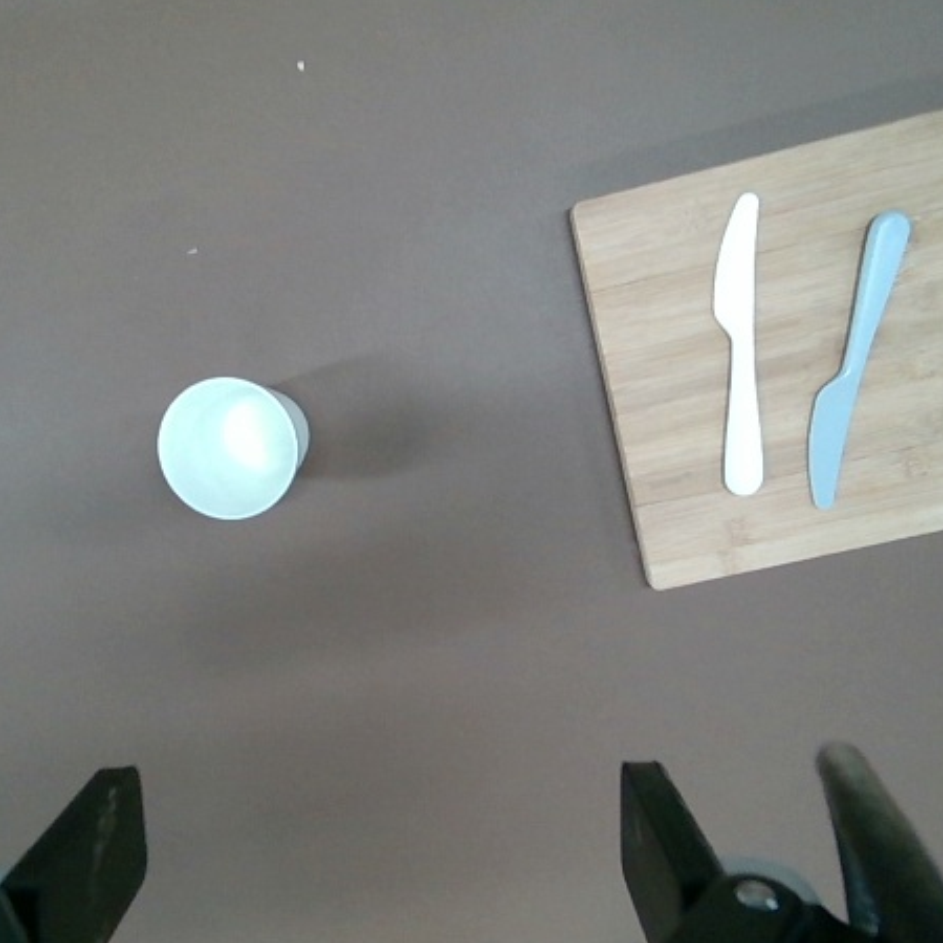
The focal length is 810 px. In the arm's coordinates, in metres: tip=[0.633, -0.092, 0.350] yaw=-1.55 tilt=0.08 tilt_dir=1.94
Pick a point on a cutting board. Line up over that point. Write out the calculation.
Cutting board: pixel (791, 395)
Going straight down, the gripper lands at: (454, 496)
Error right in the image: about 0.198 m
Error up in the image: about 0.063 m
Image right, in the arm's axes = (cos(yaw), sin(yaw)) = (cos(-1.55), sin(-1.55)) = (0.021, -1.000)
Image up, in the arm's axes = (-sin(yaw), cos(yaw)) = (1.000, 0.021)
Move = error right * image right + error up * image up = 0.198 * (0.021, -1.000) + 0.063 * (1.000, 0.021) = (0.067, -0.197) m
Goal = tip + move = (0.633, -0.092) + (0.067, -0.197) = (0.700, -0.289) m
Length of the move = sqrt(0.067^2 + (-0.197)^2) = 0.208 m
Lined up already (within 0.02 m)? 0.208 >= 0.02, so no
